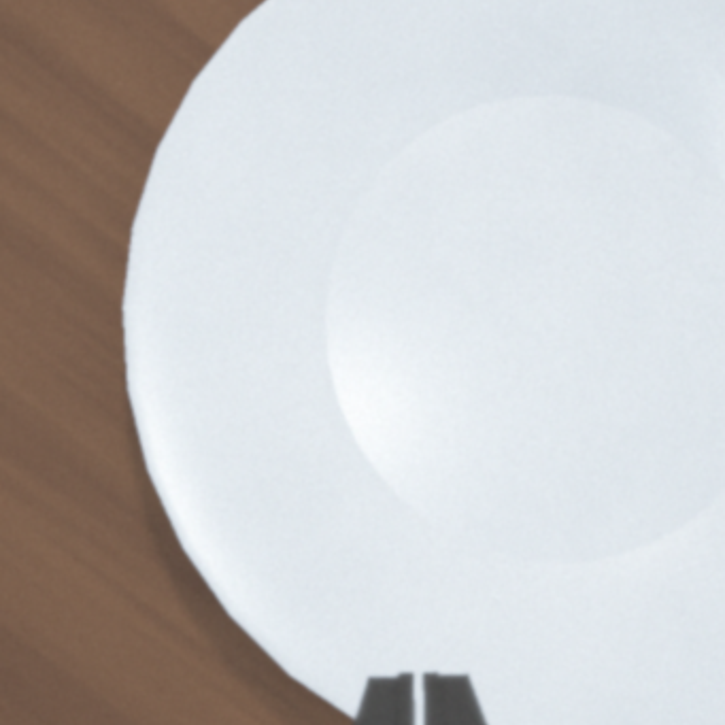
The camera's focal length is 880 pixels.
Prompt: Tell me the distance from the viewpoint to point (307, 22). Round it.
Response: 20cm

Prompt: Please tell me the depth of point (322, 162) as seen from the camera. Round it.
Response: 21cm

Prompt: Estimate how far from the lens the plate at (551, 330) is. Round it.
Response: 22cm

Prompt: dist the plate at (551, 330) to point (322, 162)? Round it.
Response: 7cm

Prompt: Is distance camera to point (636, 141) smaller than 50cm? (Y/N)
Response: Y

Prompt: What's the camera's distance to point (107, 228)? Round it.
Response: 21cm

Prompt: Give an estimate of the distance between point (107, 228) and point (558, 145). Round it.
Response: 11cm

